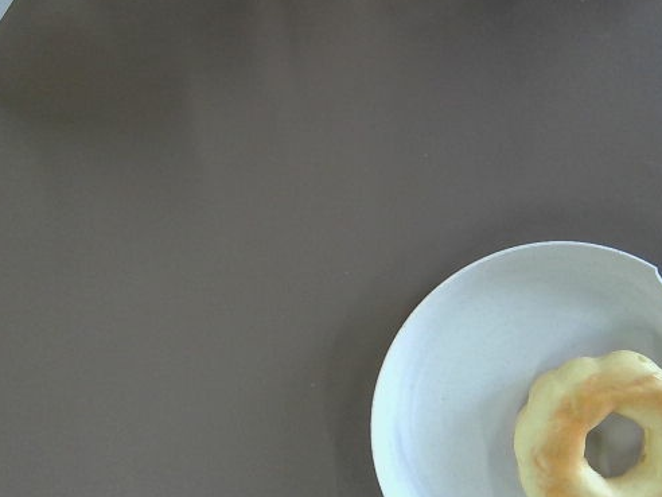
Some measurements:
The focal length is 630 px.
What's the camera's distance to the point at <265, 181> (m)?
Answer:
0.35
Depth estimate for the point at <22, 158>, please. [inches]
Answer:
14
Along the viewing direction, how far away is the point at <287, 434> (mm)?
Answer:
358
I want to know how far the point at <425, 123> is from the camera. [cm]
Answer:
35
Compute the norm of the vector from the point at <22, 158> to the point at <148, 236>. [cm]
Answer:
8
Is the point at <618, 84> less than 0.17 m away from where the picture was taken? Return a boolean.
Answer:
false
